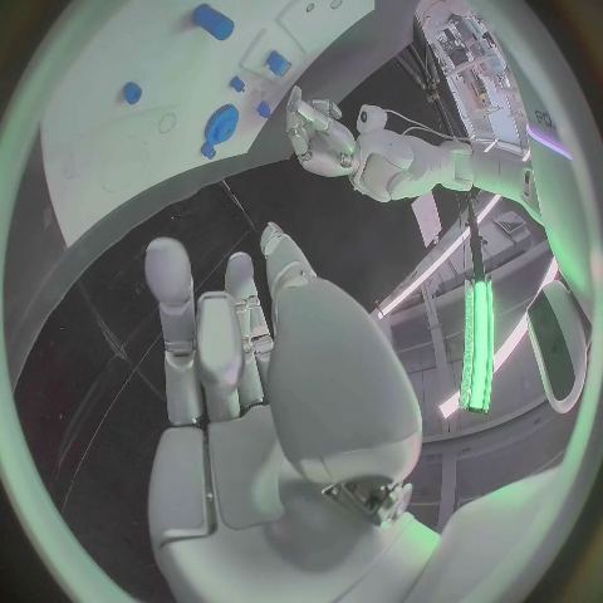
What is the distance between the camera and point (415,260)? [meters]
1.068 meters.
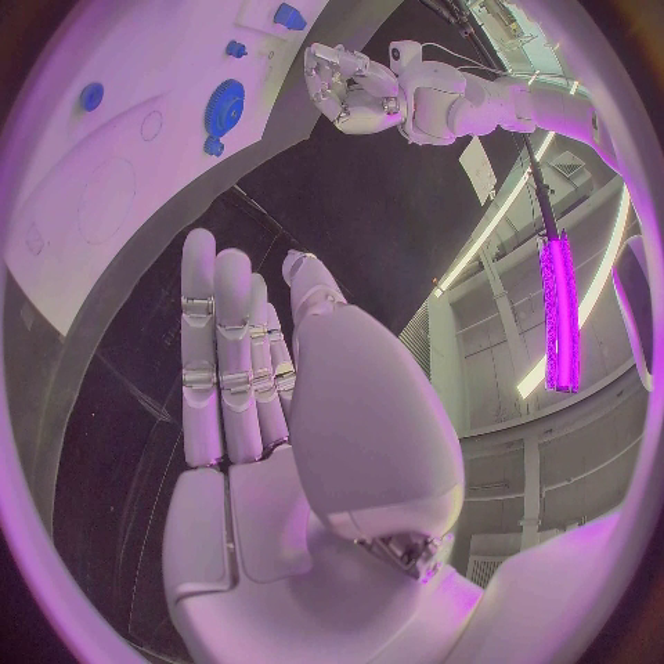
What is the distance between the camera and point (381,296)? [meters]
1.093 meters.
